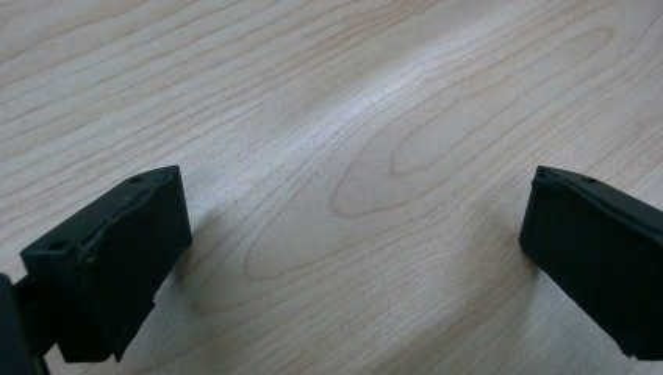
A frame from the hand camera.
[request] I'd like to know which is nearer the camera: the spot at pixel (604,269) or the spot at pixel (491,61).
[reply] the spot at pixel (604,269)
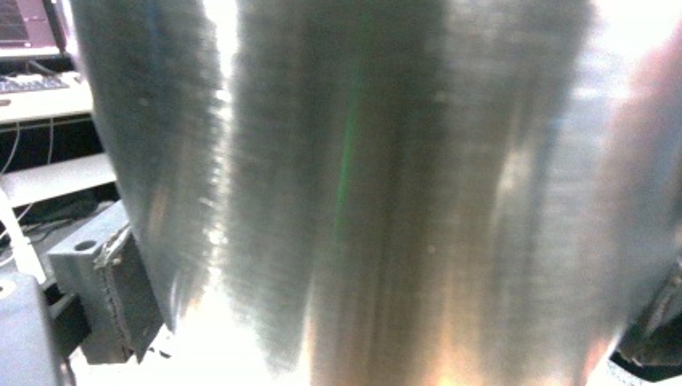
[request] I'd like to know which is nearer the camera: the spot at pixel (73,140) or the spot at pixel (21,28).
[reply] the spot at pixel (21,28)
